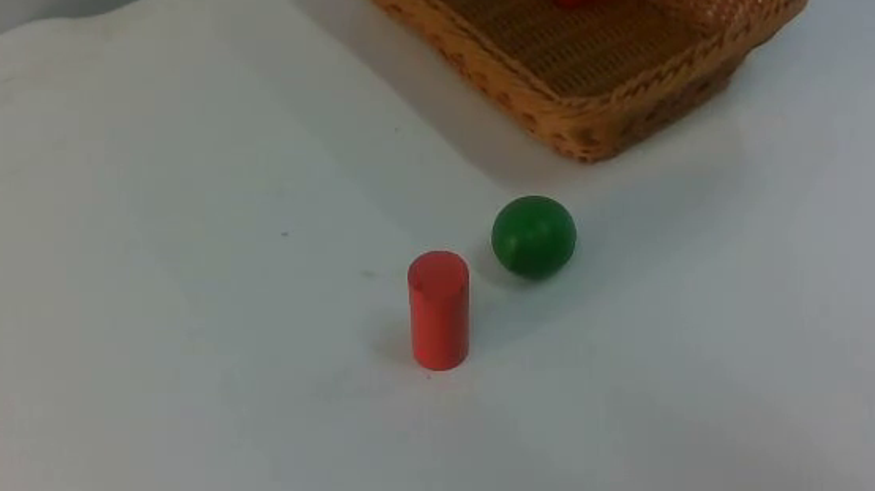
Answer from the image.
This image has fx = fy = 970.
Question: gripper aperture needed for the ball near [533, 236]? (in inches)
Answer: 1.7 in or so.

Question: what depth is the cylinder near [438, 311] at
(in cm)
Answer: That's 46.1 cm.

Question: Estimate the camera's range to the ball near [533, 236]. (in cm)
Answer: It's roughly 50.6 cm from the lens.

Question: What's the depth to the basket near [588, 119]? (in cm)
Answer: It's about 52.1 cm away.

